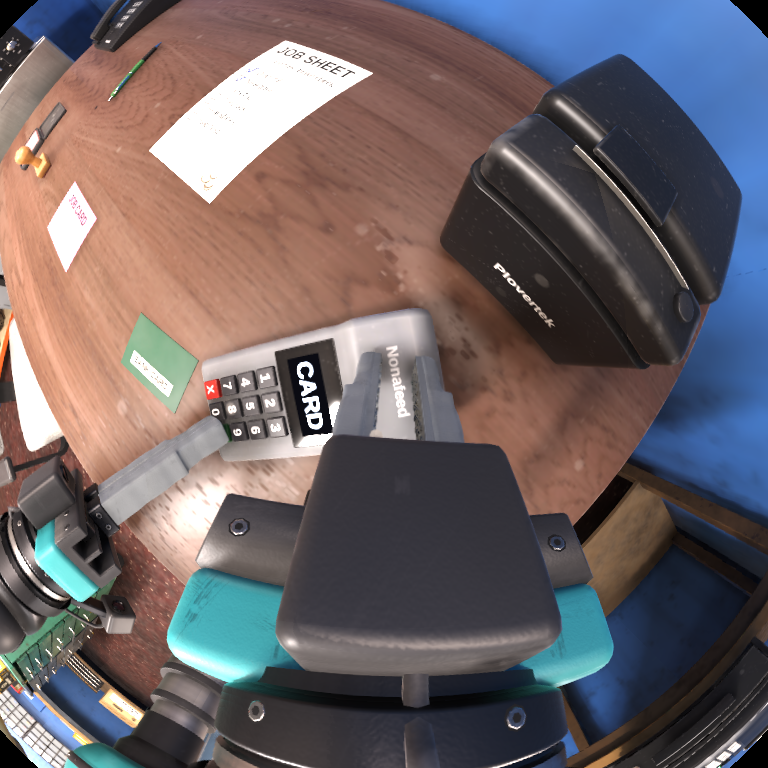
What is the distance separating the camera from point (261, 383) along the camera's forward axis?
191 mm

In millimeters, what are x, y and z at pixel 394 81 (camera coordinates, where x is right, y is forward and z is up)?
(10, 203, 297)

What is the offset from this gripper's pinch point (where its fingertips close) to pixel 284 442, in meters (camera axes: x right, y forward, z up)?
(-0.073, 0.028, -0.047)

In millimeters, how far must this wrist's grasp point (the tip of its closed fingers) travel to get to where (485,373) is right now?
89

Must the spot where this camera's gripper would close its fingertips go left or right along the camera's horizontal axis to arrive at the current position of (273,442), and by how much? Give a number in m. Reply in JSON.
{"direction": "left", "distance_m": 0.081}

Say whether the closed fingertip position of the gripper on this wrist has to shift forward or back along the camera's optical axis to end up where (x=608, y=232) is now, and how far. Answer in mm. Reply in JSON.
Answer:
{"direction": "back", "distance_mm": 77}

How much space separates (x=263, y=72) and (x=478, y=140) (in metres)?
0.25

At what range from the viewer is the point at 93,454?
9.13 inches

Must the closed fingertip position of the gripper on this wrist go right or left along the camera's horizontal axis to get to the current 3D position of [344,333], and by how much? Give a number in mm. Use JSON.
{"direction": "left", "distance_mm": 29}

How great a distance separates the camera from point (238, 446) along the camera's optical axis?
0.20 m

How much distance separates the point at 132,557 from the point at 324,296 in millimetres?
1731

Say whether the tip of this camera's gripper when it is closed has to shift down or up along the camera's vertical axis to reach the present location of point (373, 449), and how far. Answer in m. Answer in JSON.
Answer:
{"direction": "down", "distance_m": 0.019}

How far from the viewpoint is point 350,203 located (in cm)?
21.5

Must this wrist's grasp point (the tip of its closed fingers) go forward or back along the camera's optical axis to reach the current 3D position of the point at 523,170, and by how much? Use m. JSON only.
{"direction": "back", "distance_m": 0.075}

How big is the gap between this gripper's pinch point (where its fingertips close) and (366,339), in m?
0.02

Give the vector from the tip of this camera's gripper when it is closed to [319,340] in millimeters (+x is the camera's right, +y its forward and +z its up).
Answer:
(-46, 16, 18)

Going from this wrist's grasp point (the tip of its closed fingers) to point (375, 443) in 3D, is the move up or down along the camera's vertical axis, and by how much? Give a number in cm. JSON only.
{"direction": "down", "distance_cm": 1.8}

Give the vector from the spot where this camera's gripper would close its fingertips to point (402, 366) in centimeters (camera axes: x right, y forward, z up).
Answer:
(0.3, 0.3, 0.1)

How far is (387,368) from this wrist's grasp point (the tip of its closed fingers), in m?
0.006

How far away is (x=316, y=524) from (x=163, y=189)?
34.6 cm
